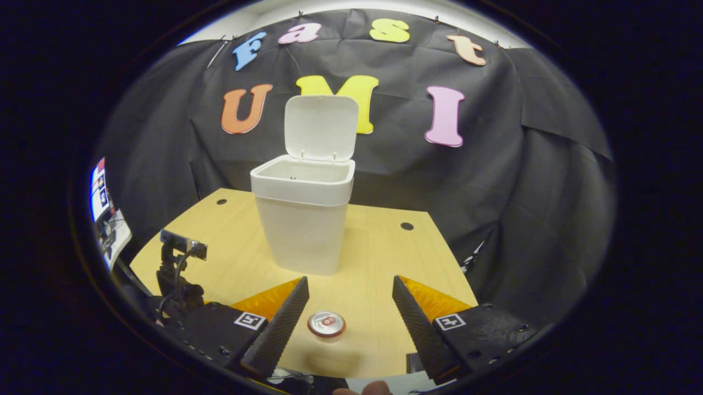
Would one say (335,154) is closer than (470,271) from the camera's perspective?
Yes

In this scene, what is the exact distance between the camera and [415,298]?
0.331 feet

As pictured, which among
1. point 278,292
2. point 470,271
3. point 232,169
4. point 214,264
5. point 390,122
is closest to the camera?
point 278,292

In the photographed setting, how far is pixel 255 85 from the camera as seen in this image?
0.569m

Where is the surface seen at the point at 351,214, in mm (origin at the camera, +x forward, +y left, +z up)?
(717, 7, -46)

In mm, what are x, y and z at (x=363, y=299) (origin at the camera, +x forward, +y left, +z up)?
(361, -24, -256)

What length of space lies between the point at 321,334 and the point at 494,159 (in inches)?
36.12

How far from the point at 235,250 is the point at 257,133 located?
1.932 feet

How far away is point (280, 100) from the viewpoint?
60.7 centimetres

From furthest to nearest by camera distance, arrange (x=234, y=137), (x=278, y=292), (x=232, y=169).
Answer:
1. (x=232, y=169)
2. (x=234, y=137)
3. (x=278, y=292)

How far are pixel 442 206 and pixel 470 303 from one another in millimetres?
524

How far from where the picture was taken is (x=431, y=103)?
55.2cm

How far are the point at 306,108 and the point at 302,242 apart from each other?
1.199 ft

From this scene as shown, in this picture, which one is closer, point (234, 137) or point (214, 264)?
point (214, 264)

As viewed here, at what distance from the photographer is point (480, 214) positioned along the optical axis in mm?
703

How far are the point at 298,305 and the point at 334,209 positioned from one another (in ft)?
0.719

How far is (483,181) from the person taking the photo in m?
0.639

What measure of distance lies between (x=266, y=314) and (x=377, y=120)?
722mm

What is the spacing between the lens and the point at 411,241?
587 millimetres

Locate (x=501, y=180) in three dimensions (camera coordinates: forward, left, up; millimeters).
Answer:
(606, -707, 127)

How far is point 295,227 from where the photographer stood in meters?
0.337

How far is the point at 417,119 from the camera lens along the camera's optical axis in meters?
0.592

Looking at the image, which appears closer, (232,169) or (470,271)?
(232,169)
